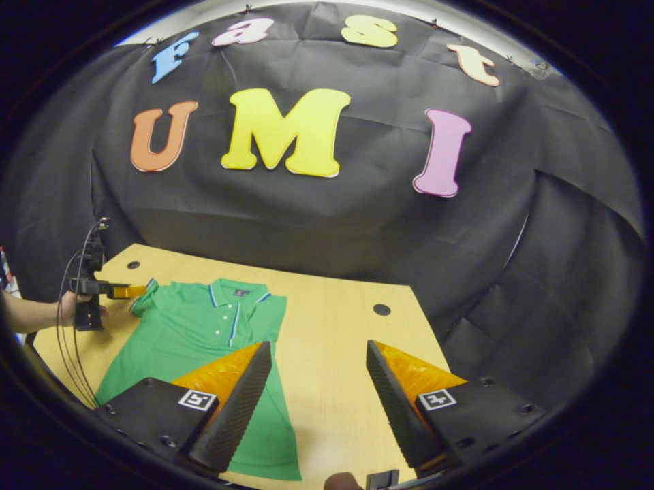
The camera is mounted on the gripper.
Does point (422, 225) sit beyond the 1200mm mark from the camera? no
What's the spatial distance between point (209, 218) and point (242, 154) in mm? approx. 261mm
Let me check the distance from point (422, 225) to point (239, 226). I need it in mm. approx. 571mm
What's the depth of point (239, 226) in this frame in mm? approx. 654mm
Compare point (423, 254) with point (368, 180): which one is closer to the camera? point (368, 180)
